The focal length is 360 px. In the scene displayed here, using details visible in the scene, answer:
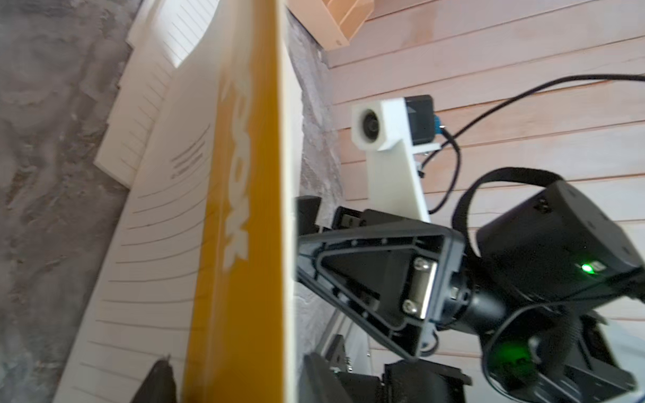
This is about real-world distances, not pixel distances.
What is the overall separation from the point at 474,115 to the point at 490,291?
476mm

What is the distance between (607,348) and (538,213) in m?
0.13

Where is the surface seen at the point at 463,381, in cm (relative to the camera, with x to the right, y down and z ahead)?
(13.7, 17.3, 43.2)

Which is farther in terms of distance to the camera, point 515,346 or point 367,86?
point 367,86

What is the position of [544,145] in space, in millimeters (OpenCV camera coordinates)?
(346, -91, 675)

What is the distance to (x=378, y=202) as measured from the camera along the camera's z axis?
0.880 feet

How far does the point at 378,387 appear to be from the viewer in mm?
454

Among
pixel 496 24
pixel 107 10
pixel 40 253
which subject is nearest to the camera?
pixel 40 253

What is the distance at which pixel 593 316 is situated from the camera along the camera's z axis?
0.30 metres

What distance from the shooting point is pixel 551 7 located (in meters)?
0.64

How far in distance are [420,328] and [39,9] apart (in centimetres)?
23.1

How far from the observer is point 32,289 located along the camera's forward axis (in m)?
0.12

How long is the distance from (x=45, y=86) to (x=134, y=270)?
86 mm

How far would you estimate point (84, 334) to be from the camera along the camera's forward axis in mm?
143

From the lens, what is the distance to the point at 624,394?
308mm

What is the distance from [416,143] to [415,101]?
0.03 m

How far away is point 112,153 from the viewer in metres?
0.16

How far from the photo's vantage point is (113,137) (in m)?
0.16

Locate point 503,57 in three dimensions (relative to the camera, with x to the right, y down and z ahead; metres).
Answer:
(0.291, -0.230, 0.667)

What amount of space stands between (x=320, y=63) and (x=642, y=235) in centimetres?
54.0

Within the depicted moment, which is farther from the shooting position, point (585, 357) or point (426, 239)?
point (585, 357)

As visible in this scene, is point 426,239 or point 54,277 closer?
point 54,277

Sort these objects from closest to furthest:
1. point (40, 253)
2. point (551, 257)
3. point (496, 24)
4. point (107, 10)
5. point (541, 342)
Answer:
1. point (40, 253)
2. point (107, 10)
3. point (551, 257)
4. point (541, 342)
5. point (496, 24)
